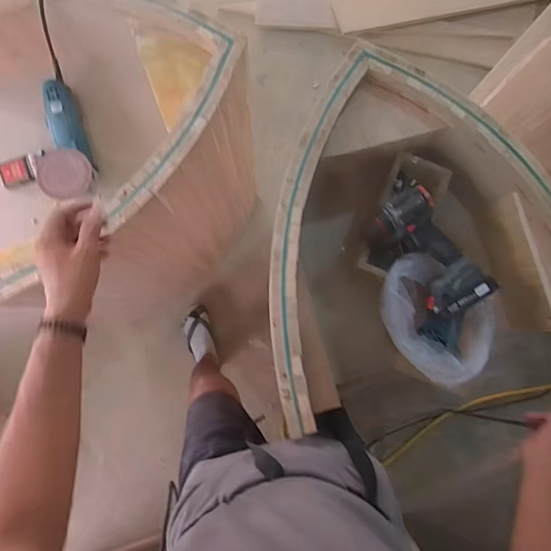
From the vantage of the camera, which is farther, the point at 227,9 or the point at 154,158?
the point at 227,9

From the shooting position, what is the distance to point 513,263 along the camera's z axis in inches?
29.68

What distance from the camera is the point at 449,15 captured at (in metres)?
1.70

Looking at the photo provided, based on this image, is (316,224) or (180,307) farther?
(180,307)

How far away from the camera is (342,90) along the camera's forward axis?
2.212 ft

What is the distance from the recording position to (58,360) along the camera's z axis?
42.9cm

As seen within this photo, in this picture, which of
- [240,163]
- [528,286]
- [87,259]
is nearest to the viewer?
[87,259]

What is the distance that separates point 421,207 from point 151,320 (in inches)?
45.05

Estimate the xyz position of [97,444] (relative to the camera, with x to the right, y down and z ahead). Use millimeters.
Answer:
(-680, 650, 1522)

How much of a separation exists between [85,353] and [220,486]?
116.7 centimetres

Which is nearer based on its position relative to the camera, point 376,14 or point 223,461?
point 223,461

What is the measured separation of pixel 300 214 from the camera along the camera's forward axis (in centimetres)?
63.9

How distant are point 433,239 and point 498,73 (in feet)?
4.01

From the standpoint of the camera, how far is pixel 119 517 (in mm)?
1504

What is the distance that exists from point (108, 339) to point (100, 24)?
3.506 feet

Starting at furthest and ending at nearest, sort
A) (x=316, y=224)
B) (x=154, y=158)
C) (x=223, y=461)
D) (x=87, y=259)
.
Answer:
(x=316, y=224) > (x=154, y=158) > (x=223, y=461) > (x=87, y=259)

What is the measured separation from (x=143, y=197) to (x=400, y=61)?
516 mm

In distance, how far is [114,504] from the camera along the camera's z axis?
4.957 feet

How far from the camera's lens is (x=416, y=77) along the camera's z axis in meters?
0.68

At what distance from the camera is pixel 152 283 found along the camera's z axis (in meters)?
1.44

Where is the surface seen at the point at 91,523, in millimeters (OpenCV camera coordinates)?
(-680, 925, 1473)

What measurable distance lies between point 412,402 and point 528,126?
961 millimetres

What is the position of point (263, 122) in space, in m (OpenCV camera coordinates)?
(-0.051, -0.705, 1.780)
